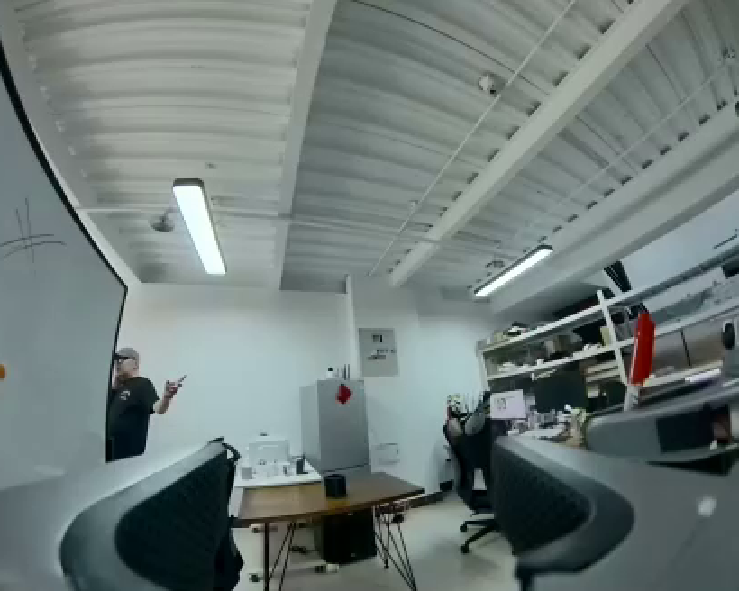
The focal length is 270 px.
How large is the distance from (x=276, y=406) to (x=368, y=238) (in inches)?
77.40

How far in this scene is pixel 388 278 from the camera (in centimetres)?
346.1

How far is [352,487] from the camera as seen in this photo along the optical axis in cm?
141.2

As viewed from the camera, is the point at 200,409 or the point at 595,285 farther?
the point at 595,285

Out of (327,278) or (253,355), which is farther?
(327,278)

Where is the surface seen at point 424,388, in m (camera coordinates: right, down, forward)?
(0.648, 1.082, 3.055)

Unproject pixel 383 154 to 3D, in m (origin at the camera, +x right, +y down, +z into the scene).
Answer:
(0.099, -0.971, 1.752)

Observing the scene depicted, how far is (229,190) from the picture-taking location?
185.8 cm

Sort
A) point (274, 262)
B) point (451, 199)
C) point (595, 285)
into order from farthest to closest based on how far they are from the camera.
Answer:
point (595, 285)
point (274, 262)
point (451, 199)

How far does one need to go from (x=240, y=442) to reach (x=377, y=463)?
140.9 cm

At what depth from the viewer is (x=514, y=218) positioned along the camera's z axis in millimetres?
2539

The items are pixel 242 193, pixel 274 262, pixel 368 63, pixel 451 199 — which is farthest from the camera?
pixel 274 262

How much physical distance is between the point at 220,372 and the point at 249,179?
191.3cm

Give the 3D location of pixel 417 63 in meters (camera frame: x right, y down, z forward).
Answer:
(0.263, -1.215, 1.180)

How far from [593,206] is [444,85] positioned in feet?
7.120

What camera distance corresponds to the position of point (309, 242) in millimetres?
2662

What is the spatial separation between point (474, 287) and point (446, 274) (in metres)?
0.721

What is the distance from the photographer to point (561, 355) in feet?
9.183

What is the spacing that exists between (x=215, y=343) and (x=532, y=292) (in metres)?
4.023

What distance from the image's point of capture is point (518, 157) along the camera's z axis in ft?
5.226

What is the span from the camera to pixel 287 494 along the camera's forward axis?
1293 millimetres

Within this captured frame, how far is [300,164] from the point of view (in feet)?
5.760

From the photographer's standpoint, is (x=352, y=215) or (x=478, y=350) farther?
(x=478, y=350)
